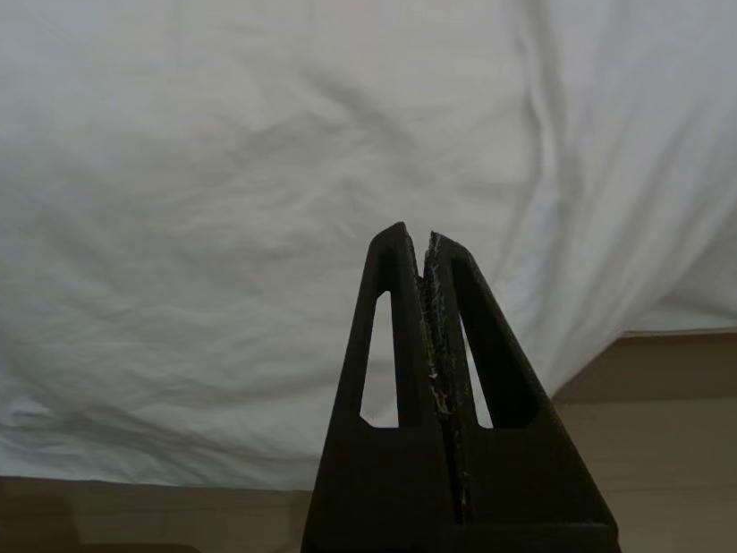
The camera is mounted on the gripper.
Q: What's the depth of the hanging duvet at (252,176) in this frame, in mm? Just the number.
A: 380
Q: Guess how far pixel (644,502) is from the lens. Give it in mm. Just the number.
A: 748
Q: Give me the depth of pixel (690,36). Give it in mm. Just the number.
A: 336
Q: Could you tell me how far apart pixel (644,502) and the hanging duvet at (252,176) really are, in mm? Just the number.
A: 677
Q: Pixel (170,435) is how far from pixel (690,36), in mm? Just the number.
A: 457
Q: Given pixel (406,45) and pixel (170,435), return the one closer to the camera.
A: pixel (406,45)
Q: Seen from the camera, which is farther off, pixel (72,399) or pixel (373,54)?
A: pixel (72,399)
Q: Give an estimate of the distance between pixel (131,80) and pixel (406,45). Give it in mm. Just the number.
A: 178
